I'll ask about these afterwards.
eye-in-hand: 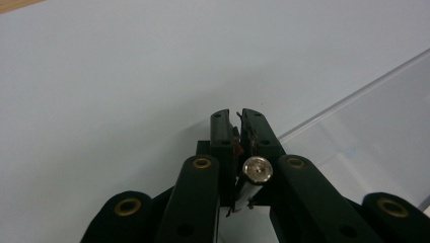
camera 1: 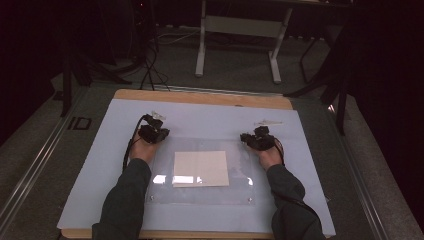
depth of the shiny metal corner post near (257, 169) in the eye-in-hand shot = 7.2 centimeters.
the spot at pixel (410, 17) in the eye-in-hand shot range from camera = 16.4 centimeters.
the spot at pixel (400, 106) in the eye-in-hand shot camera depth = 13.2 centimeters.
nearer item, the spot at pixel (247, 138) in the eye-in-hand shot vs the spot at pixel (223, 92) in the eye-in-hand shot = The spot at pixel (247, 138) in the eye-in-hand shot.
